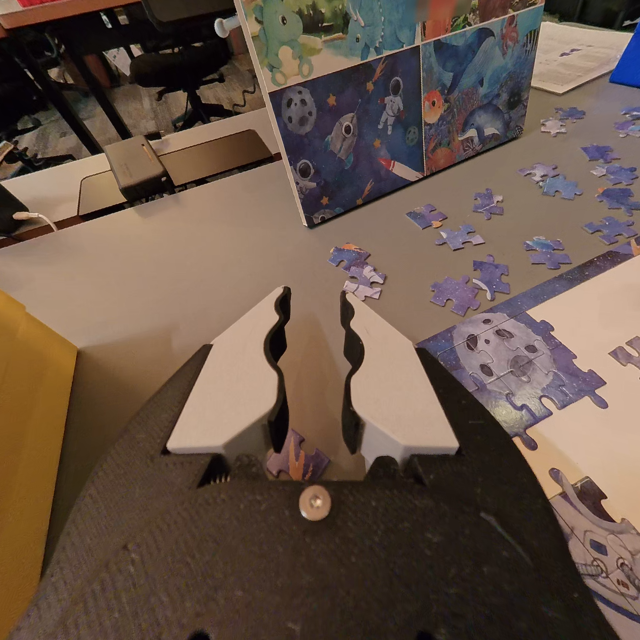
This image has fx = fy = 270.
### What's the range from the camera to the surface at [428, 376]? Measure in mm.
83 millimeters

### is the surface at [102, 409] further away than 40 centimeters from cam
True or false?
false

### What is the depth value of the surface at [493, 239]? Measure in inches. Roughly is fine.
10 inches

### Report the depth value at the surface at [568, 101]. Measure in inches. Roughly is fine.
15 inches

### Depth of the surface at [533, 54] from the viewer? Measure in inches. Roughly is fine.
11 inches

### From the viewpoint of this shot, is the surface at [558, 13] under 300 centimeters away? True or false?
true

